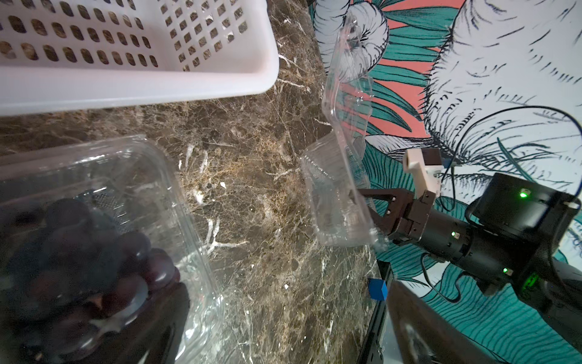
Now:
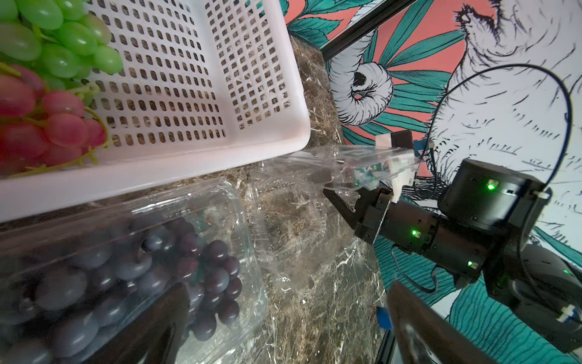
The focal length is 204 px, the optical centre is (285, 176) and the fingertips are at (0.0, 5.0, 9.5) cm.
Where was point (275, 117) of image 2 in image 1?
[229, 48]
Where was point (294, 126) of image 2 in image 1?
[255, 58]
